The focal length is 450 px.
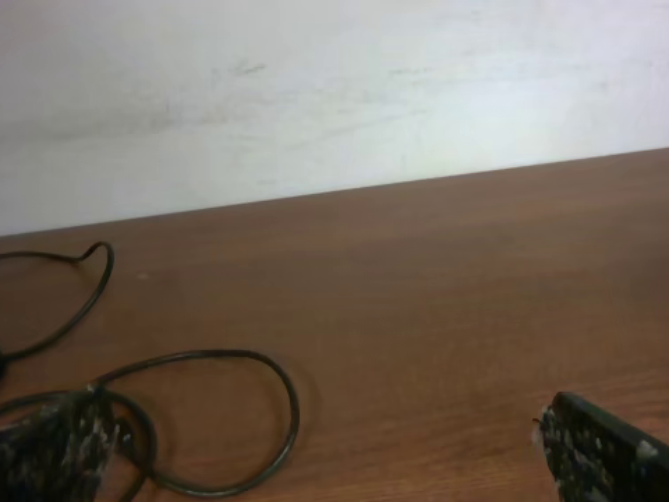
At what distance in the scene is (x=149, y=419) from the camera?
311 mm

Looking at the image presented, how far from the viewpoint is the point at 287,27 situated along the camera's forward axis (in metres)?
0.530

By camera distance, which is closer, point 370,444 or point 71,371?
point 370,444

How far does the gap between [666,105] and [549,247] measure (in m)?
0.346

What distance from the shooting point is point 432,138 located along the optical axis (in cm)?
60.4

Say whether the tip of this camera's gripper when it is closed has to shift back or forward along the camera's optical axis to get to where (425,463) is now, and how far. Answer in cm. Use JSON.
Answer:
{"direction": "forward", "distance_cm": 16.8}

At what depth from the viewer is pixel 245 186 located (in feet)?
2.037

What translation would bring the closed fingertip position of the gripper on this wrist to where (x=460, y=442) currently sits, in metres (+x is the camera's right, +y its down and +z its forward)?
(0.076, 0.082, 0.177)

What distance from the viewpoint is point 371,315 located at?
38.5 cm

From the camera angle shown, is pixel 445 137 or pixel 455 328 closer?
pixel 455 328

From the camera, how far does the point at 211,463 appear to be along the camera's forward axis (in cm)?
27.9

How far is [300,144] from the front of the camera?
23.53 inches

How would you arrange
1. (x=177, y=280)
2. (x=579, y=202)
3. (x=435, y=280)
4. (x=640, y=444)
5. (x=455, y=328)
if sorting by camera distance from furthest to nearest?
(x=579, y=202)
(x=177, y=280)
(x=435, y=280)
(x=455, y=328)
(x=640, y=444)

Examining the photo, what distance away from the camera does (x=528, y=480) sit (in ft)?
0.809

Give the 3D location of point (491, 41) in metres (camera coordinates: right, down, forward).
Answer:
(0.192, -0.257, 0.550)

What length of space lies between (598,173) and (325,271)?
0.392 metres

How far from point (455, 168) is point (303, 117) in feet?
0.721

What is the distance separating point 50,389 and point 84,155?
0.347 meters

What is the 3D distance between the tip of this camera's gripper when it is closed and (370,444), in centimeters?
20.3

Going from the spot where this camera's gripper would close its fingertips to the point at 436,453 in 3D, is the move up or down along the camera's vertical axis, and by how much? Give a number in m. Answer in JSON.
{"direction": "down", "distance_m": 0.087}

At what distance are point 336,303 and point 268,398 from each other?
114mm

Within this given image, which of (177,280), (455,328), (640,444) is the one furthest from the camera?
(177,280)

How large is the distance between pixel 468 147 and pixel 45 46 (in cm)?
53.6

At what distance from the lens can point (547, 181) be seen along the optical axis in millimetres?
577

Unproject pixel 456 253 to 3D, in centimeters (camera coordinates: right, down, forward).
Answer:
(12.3, 0.2, 45.6)

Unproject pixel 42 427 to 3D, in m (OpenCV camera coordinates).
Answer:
(-0.047, 0.028, 0.072)
